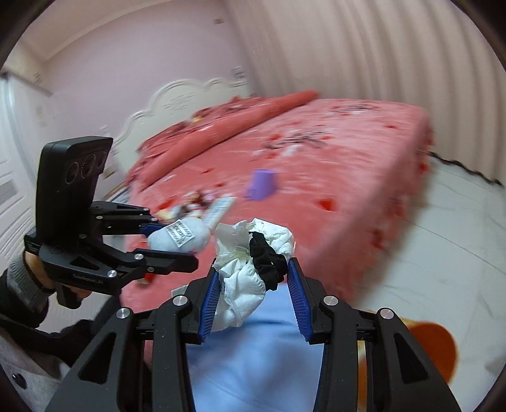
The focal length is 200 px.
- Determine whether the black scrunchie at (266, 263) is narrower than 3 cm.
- Yes
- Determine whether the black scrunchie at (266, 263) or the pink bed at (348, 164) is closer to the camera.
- The black scrunchie
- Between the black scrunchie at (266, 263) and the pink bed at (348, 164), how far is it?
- 478 mm
